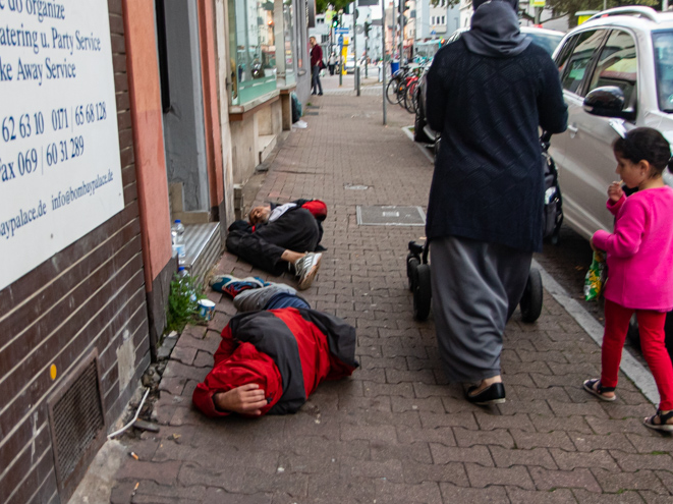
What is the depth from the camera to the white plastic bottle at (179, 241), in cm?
503.9
